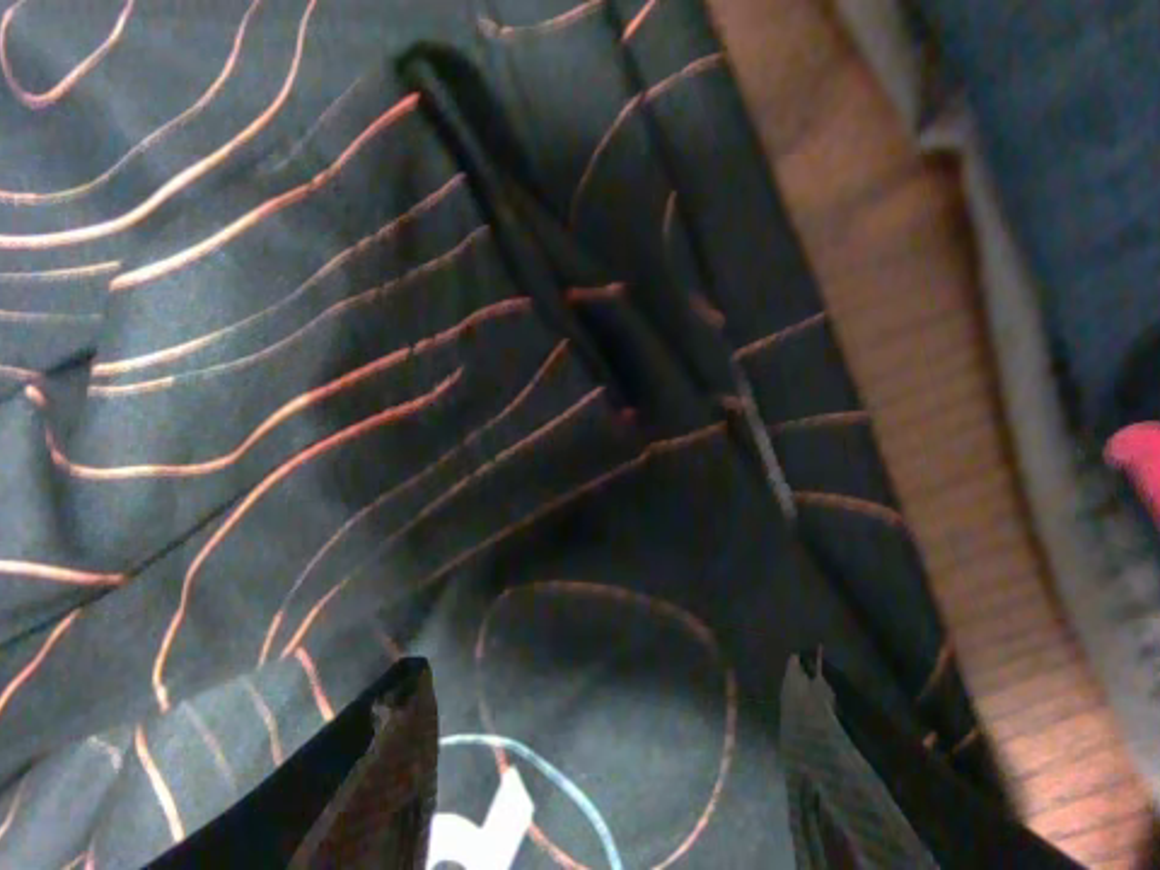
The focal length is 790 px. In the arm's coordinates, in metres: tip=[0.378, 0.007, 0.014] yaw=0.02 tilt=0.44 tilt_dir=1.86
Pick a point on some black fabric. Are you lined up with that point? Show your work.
Black fabric: at (346, 385)
Going straight down, the gripper lands at: (623, 659)
Error right in the picture ≈ -0.043 m
Error up in the picture ≈ 0.041 m
Picture right, in the arm's axes = (cos(yaw), sin(yaw)) = (cos(0.02), sin(0.02)) = (1.000, 0.020)
Picture up, in the arm's axes = (-sin(yaw), cos(yaw)) = (-0.020, 1.000)
Move = error right × picture right + error up × picture up = -0.043 × (1.000, 0.020) + 0.041 × (-0.020, 1.000) = (-0.044, 0.040) m
New position = tip + move = (0.378, 0.007) + (-0.044, 0.040) = (0.334, 0.047) m
Length of the move = √((-0.044)² + 0.040²) = 0.059 m
Lined up (within 0.02 m)? 0.059 ≥ 0.02, so no
